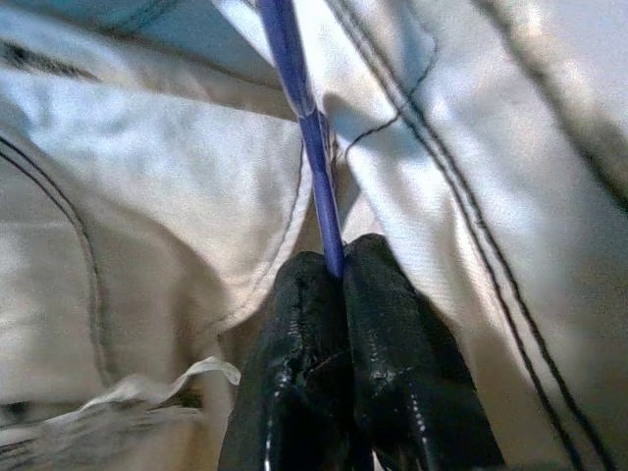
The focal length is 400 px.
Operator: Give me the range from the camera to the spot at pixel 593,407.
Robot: It's roughly 2.7 in from the lens.
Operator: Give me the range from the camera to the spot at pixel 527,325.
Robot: It's roughly 3.0 in from the lens.
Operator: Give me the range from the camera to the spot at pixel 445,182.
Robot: It's roughly 3.2 in from the lens.
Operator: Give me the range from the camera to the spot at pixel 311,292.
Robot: It's roughly 2.9 in from the lens.
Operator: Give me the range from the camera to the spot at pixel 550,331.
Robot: It's roughly 3.0 in from the lens.
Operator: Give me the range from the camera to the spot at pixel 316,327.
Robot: It's roughly 2.6 in from the lens.
